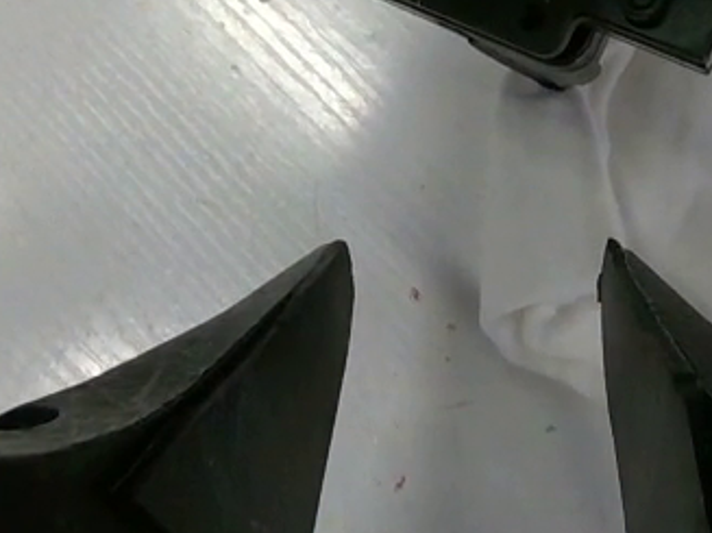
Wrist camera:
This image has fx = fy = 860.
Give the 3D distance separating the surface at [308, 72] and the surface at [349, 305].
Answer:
about 8.5 centimetres
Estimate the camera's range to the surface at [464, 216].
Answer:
about 20.9 centimetres
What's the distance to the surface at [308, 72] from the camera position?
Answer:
about 21.8 centimetres
